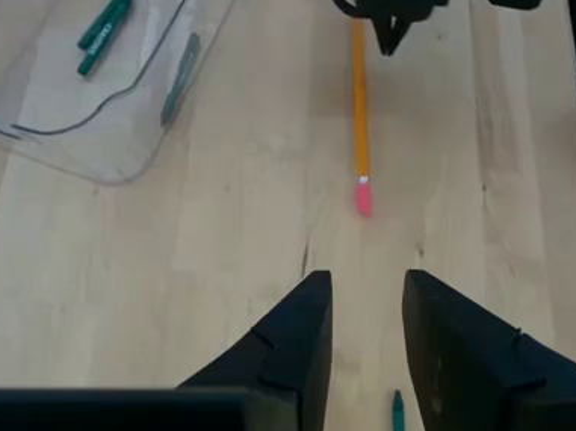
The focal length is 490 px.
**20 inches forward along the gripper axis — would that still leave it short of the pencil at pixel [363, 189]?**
No

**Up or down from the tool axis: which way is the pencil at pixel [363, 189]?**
Down

